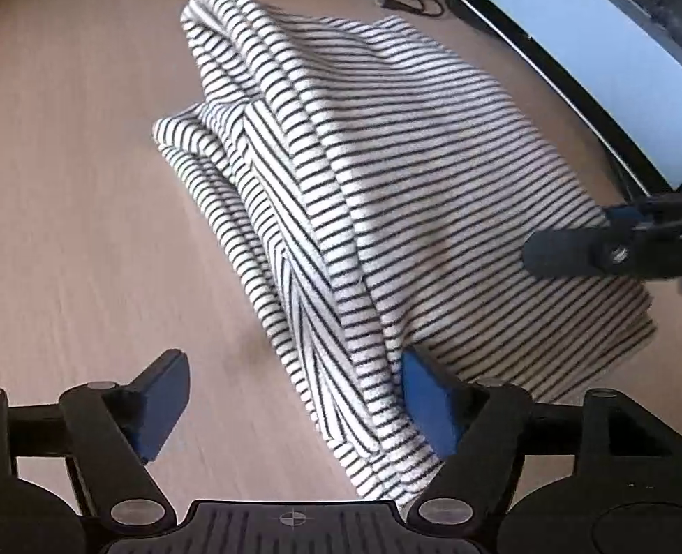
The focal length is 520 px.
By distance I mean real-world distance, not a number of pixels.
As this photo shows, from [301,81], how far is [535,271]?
9.6cm

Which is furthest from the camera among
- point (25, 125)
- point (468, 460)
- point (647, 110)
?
point (647, 110)

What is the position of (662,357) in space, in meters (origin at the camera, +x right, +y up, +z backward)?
(0.203, -0.054, -0.279)

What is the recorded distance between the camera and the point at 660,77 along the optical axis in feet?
1.160

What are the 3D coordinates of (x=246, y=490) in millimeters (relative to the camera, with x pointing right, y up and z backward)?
(-28, -66, -148)

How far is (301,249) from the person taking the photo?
0.147 m

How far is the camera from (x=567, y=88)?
42.8 cm

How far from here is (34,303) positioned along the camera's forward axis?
5.99 inches

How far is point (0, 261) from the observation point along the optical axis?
0.154 m

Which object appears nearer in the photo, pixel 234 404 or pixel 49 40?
pixel 234 404

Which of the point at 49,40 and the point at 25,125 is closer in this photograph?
the point at 25,125

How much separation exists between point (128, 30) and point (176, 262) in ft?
0.570

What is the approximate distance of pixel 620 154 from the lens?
1.307 feet

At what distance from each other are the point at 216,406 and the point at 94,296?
0.186 feet

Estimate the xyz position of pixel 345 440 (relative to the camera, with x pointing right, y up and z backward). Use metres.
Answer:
(0.002, -0.051, -0.155)

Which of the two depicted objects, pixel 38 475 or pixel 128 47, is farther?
pixel 128 47

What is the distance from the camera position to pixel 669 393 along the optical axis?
26.0 centimetres

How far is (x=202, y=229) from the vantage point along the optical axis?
0.660ft

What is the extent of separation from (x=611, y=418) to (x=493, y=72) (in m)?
0.419

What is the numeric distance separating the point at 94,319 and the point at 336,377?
0.271 feet

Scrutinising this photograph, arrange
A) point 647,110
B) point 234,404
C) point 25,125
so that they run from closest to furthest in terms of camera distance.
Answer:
point 234,404 < point 25,125 < point 647,110

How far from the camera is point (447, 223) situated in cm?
15.5

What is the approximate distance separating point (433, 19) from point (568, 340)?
397 millimetres
